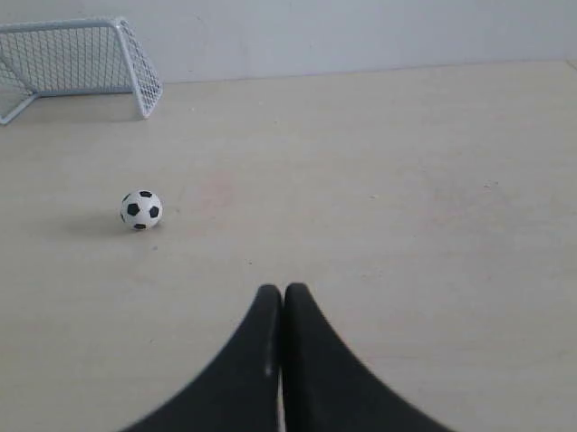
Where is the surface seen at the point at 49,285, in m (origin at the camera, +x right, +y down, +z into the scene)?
(-0.191, 0.055, 0.362)

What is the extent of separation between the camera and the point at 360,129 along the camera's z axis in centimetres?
51.7

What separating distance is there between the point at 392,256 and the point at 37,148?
431mm

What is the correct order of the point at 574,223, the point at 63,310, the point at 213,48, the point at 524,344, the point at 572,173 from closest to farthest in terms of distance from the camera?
the point at 524,344 < the point at 63,310 < the point at 574,223 < the point at 572,173 < the point at 213,48

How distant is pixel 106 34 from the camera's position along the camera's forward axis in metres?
0.578

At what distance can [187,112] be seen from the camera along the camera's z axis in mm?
580

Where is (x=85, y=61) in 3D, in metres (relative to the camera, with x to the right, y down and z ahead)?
(-0.277, -0.211, 0.605)

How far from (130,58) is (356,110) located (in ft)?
0.931

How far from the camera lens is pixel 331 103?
573 millimetres

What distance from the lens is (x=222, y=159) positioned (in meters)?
0.487

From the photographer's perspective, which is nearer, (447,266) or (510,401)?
(510,401)

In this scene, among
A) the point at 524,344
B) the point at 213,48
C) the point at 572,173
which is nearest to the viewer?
the point at 524,344

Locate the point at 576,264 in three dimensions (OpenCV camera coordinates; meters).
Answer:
(0.218, 0.036, 0.344)

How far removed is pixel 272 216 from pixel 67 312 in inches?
7.11

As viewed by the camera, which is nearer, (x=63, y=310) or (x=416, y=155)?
(x=63, y=310)

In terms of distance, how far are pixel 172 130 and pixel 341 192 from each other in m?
0.239

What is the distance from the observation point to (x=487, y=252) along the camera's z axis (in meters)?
0.359

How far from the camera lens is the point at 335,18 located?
0.586 metres

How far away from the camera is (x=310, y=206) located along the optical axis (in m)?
0.417

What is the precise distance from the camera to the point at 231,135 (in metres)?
0.527

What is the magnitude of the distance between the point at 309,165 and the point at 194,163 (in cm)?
12.6

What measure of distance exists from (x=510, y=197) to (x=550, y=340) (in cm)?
15.0

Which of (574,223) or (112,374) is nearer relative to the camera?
(112,374)
